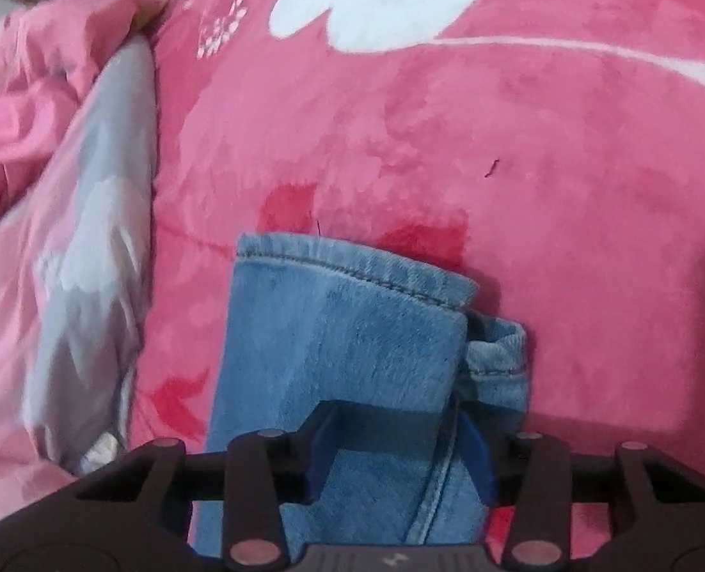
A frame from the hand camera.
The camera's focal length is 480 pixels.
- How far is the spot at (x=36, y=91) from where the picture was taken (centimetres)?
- 49.8 cm
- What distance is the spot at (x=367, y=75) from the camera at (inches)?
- 8.6 in
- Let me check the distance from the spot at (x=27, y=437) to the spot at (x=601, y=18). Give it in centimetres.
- 45.6 cm
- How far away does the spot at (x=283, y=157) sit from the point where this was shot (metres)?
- 0.253 m
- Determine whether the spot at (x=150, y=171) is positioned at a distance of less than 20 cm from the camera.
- nope
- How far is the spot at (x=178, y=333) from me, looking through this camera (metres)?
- 0.309 m
